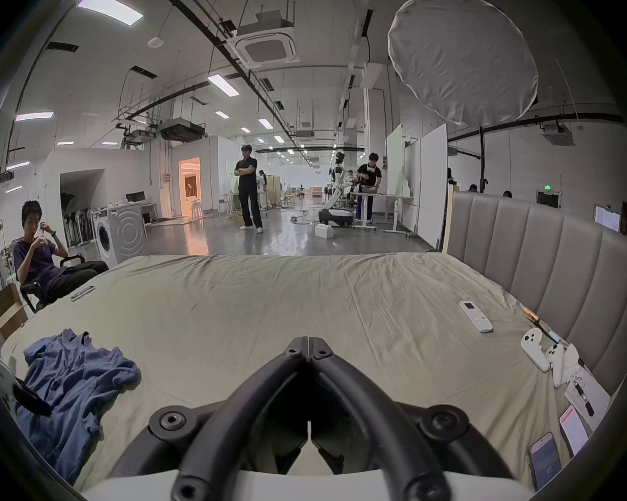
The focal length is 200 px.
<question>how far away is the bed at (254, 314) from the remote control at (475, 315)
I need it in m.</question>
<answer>0.62</answer>
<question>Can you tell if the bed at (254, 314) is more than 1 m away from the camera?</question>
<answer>No.</answer>
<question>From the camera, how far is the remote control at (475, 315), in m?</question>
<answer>0.42</answer>
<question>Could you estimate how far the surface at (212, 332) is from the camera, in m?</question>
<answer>0.41</answer>
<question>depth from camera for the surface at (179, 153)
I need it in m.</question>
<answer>5.76</answer>
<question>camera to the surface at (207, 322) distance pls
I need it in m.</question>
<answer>0.45</answer>
